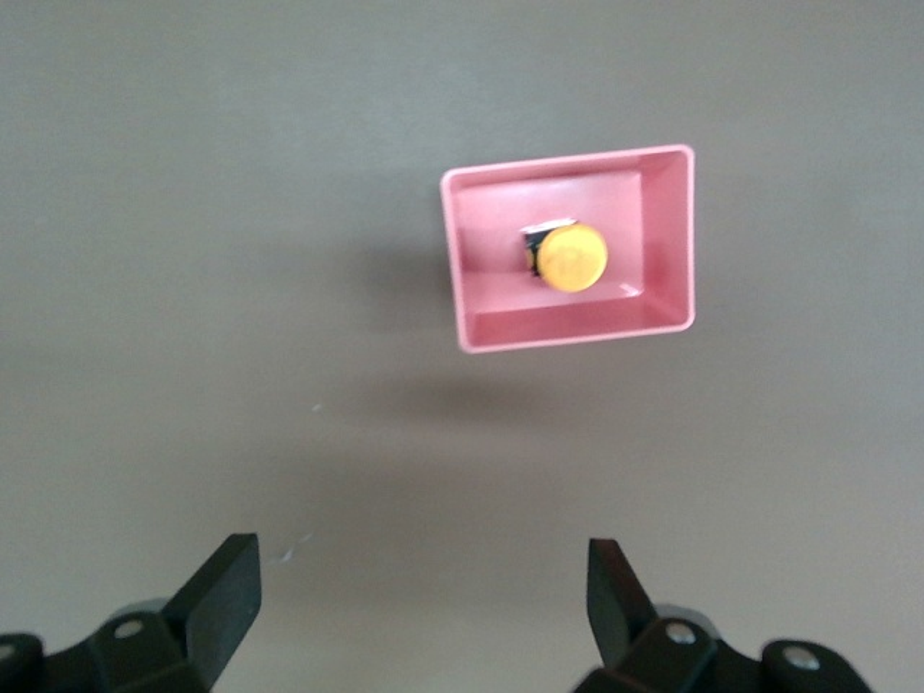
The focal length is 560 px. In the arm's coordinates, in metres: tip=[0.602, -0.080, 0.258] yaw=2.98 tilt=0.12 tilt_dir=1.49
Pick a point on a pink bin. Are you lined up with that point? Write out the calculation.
Pink bin: at (633, 194)
Spot straight below the gripper: (443, 347)
Error right in the image ≈ 0.133 m
Error up in the image ≈ 0.108 m
Image right, in the arm's axes = (cos(yaw), sin(yaw)) = (cos(2.98), sin(2.98)) = (-0.987, 0.161)
Image up, in the arm's axes = (-sin(yaw), cos(yaw)) = (-0.161, -0.987)
Move = error right * image right + error up * image up = 0.133 * (-0.987, 0.161) + 0.108 * (-0.161, -0.987) = (-0.149, -0.085) m
Target = tip + move = (0.602, -0.080) + (-0.149, -0.085) = (0.453, -0.165) m
Distance to move = sqrt((-0.149)^2 + (-0.085)^2) = 0.172 m
Lined up (within 0.02 m)? 0.172 >= 0.02, so no
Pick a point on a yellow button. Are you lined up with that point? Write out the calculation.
Yellow button: at (572, 251)
Spot straight below the gripper: (443, 347)
Error right in the image ≈ 0.076 m
Error up in the image ≈ 0.075 m
Image right, in the arm's axes = (cos(yaw), sin(yaw)) = (cos(2.98), sin(2.98)) = (-0.987, 0.161)
Image up, in the arm's axes = (-sin(yaw), cos(yaw)) = (-0.161, -0.987)
Move = error right * image right + error up * image up = 0.076 * (-0.987, 0.161) + 0.075 * (-0.161, -0.987) = (-0.087, -0.062) m
Target = tip + move = (0.602, -0.080) + (-0.087, -0.062) = (0.515, -0.142) m
Distance to move = sqrt((-0.087)^2 + (-0.062)^2) = 0.107 m
Lined up (within 0.02 m)? 0.107 >= 0.02, so no
